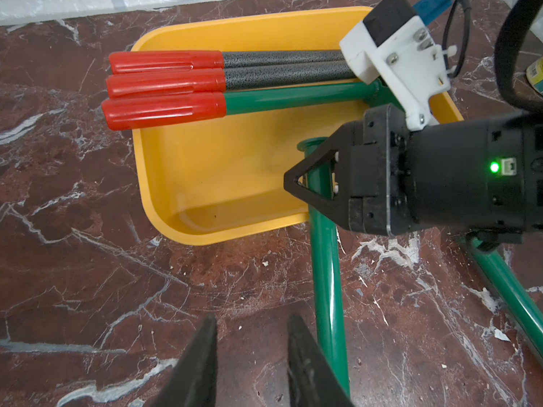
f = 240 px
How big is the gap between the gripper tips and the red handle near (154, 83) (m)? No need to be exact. 0.22 m
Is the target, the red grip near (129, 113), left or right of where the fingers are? Left
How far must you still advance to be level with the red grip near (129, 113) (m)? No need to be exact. 0.16 m
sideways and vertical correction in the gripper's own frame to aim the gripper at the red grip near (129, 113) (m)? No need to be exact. Left 0.11 m, up 0.05 m
